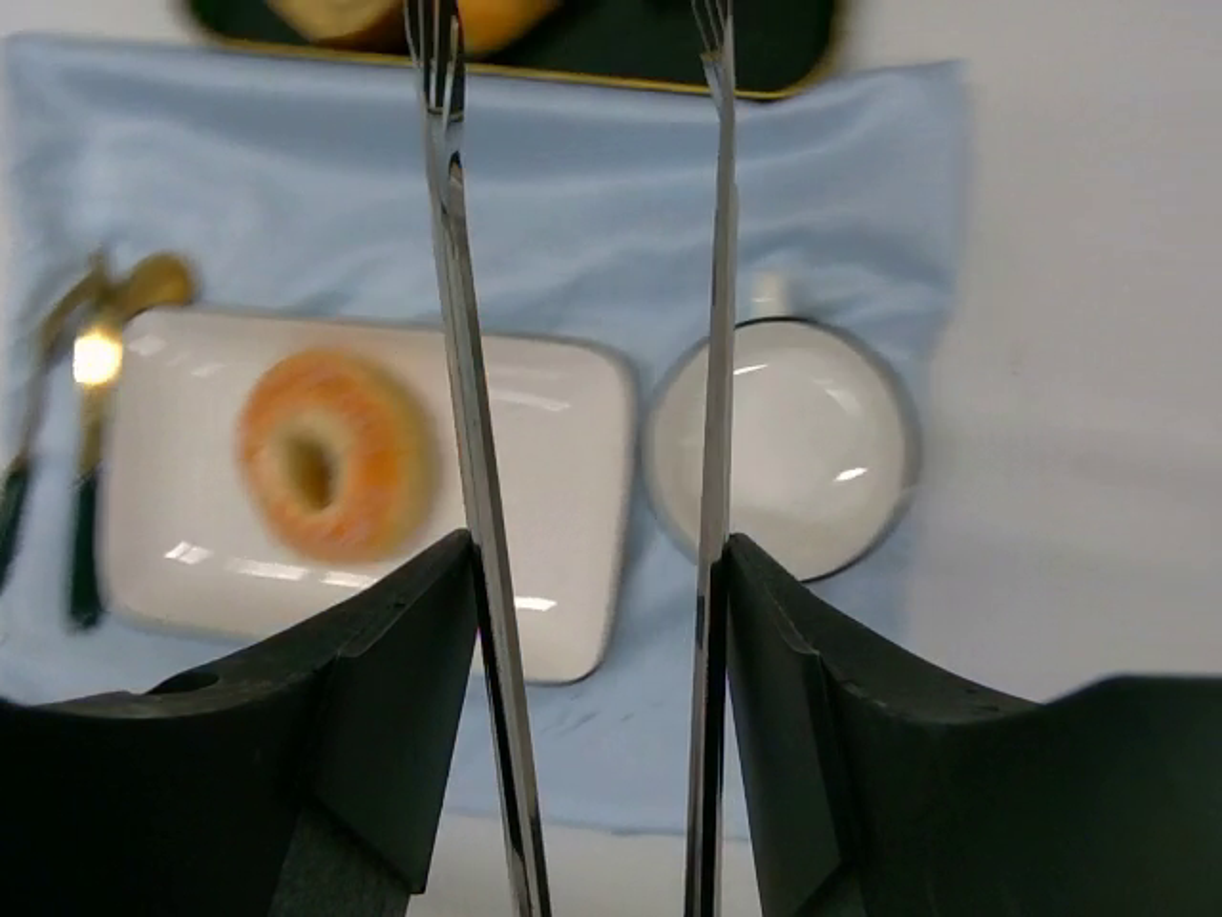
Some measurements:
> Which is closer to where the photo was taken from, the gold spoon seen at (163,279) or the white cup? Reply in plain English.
The nearer to the camera, of the gold spoon seen at (163,279) and the white cup, is the white cup.
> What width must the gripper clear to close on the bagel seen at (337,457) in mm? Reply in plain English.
From the image, the width of the bagel seen at (337,457) is estimated at 86mm.
